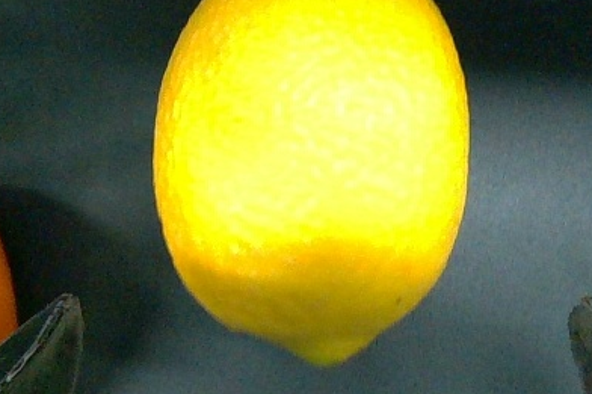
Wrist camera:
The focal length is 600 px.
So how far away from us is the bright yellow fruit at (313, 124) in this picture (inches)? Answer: approx. 3.7 inches
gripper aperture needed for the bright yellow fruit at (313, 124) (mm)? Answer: approx. 68 millimetres
